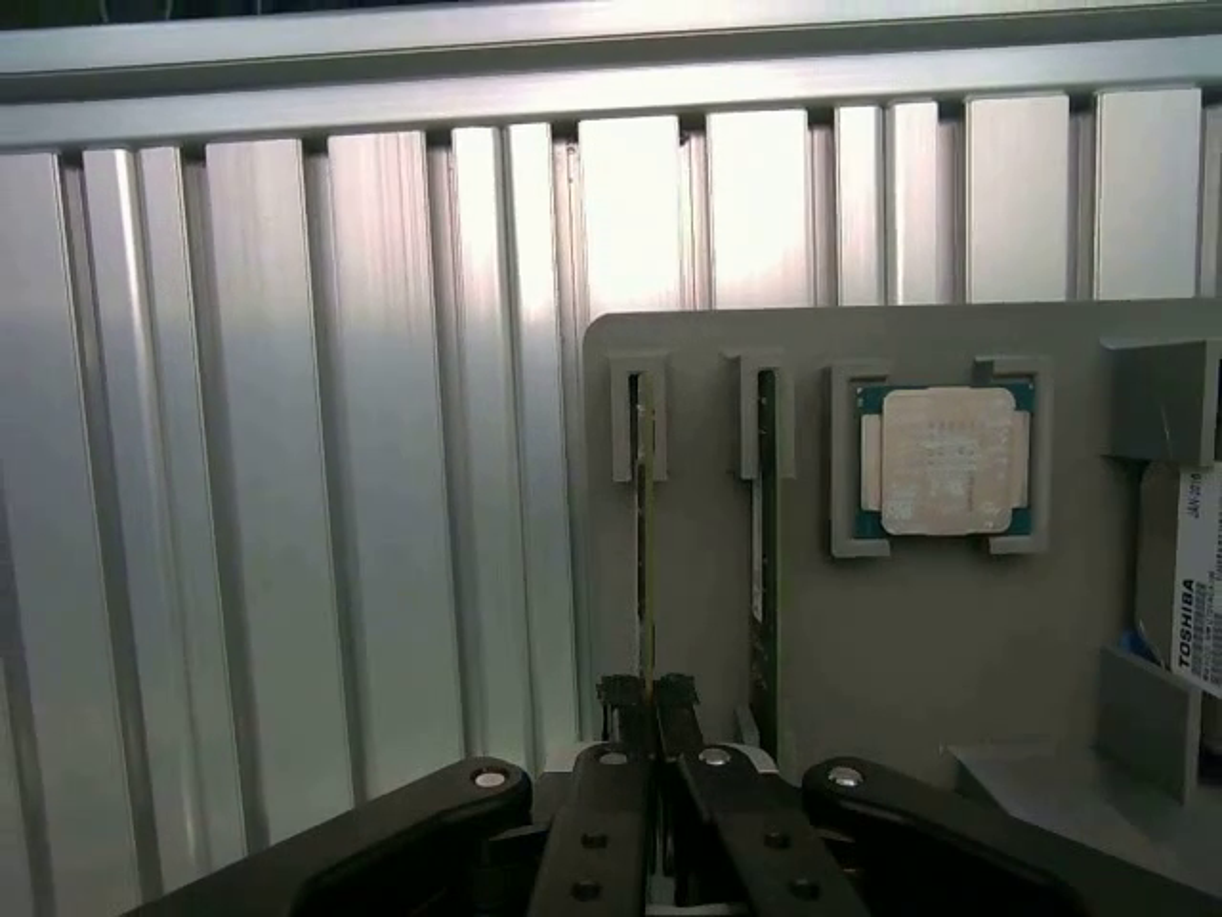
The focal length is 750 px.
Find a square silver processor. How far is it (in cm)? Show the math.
Location: (951, 469)
Edge pixels: (879, 462), (1026, 462)
Size in pixels = 1026 − 879 = 147 px
True size ≈ 4.3 cm
Distance = focal length × true size ÷ size in pixels = 750 × 4.3 ÷ 147 = 21.9 cm
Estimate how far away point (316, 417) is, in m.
0.247
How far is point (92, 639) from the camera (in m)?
0.256
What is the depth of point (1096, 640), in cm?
23.4
